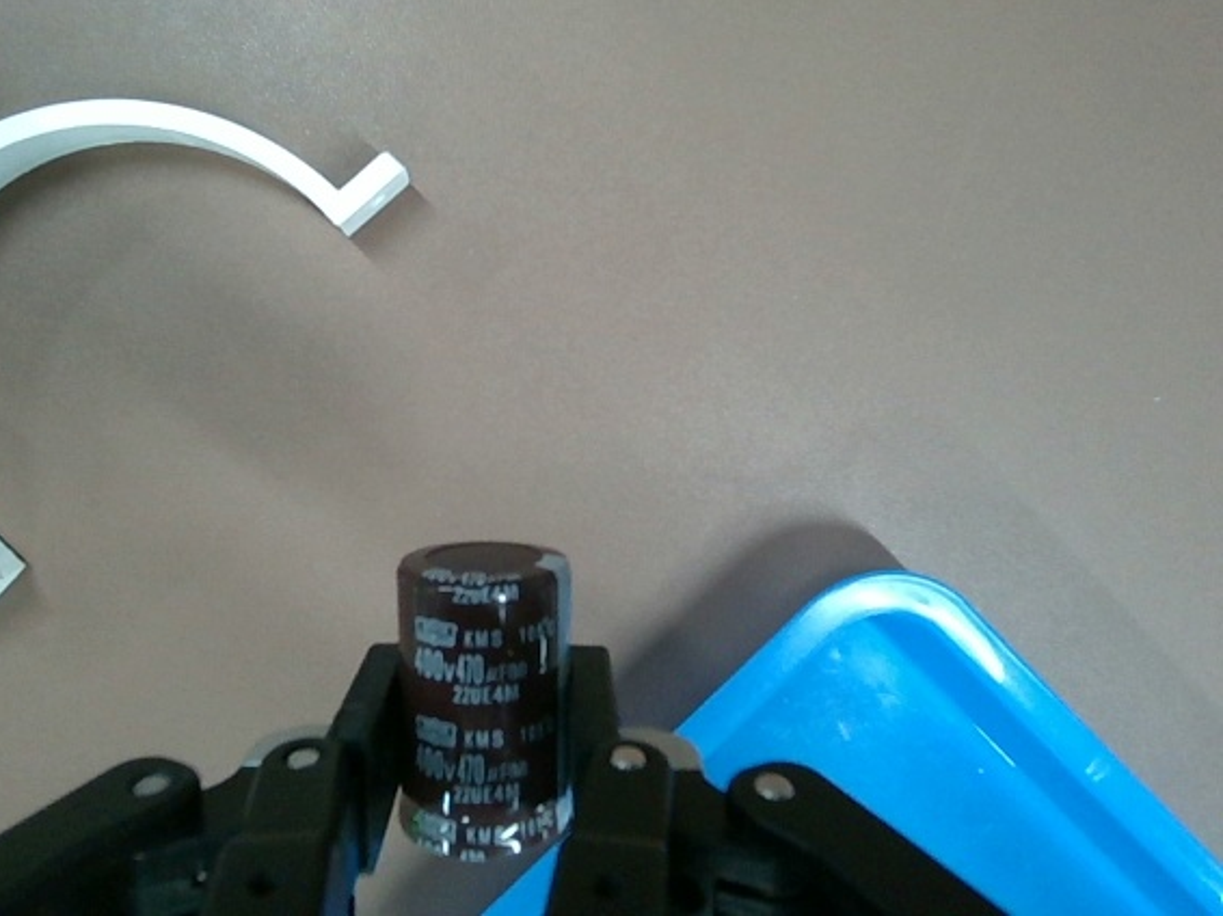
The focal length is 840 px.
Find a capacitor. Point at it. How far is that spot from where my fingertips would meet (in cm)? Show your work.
Where the fingertips would meet: at (485, 723), depth ≈ 16.4 cm
Capacitor: at (480, 603), depth ≈ 12.6 cm
Ahead = object depth - fingertip depth = 12.6 - 16.4 = -3.8 cm
Right of the fingertips ≈ 0.2 cm
Down from the fingertips ≈ -3.3 cm
Distance = √(ahead² + right² + down²) = √((-3.8)² + 0.2² + (-3.3)²) = 5.0 cm
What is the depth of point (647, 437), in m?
0.267
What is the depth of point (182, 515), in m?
0.261
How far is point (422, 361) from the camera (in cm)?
25.9
